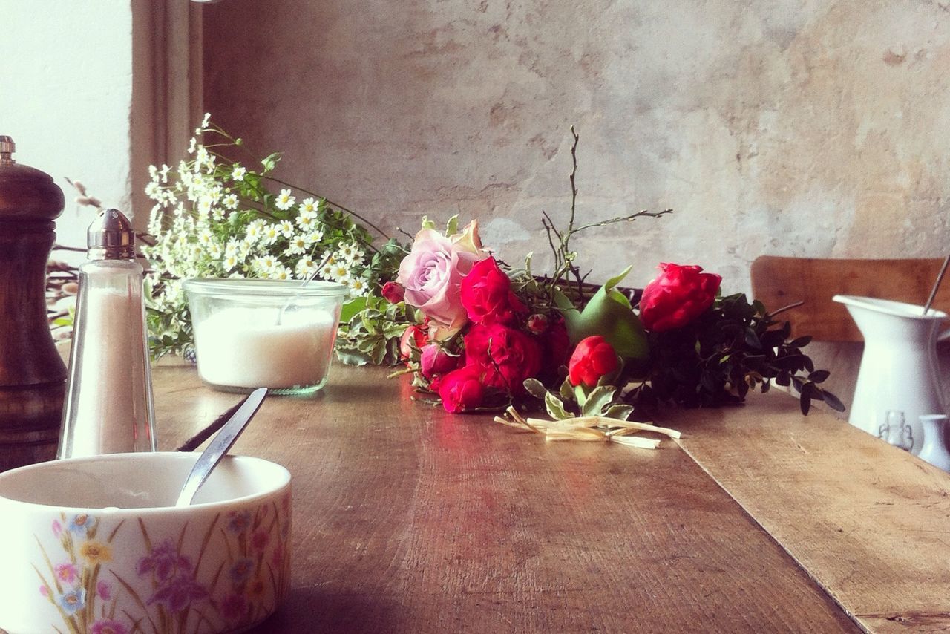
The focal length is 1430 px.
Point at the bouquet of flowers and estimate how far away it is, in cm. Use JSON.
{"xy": [575, 332], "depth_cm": 97.8}
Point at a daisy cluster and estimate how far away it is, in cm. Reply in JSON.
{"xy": [240, 229], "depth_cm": 118.1}
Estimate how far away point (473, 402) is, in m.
0.958
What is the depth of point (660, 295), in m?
0.992
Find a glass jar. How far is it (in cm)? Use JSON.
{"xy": [264, 334], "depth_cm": 100.2}
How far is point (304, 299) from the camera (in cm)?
101.4
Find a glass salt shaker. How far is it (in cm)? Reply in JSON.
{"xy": [109, 350], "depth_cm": 72.0}
